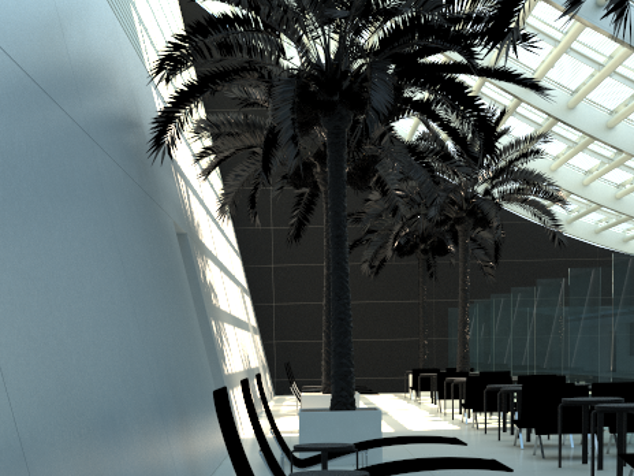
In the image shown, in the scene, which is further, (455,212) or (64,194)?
(455,212)

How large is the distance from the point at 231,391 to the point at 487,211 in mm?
10197

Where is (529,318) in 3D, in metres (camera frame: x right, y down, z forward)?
(4.51, 1.69, 25.58)

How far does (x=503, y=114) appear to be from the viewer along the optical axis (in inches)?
1089

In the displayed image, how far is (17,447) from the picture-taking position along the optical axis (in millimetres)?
5268

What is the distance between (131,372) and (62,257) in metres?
1.85

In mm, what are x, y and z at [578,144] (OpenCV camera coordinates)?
(6286, -2158, 29911)

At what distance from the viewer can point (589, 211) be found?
36.2 meters

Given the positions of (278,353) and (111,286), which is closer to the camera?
(111,286)

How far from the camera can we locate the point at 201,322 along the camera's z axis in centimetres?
1860

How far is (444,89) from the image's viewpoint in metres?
14.8

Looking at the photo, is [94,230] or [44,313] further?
[94,230]

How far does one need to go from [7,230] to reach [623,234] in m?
34.8

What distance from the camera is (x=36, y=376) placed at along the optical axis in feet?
19.8

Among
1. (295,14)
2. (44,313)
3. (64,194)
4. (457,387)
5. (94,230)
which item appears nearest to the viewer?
(44,313)

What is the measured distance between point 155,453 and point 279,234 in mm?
30340

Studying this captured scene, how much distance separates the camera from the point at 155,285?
41.1ft

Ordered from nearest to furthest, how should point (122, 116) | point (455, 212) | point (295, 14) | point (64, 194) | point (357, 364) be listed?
point (64, 194) → point (122, 116) → point (295, 14) → point (455, 212) → point (357, 364)

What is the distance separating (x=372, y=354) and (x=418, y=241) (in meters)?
4.91

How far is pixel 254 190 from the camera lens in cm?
2191

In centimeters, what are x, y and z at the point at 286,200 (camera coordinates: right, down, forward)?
(-100, -115, 3975)

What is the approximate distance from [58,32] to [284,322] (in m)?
29.4

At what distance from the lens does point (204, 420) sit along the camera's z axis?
13.9 metres
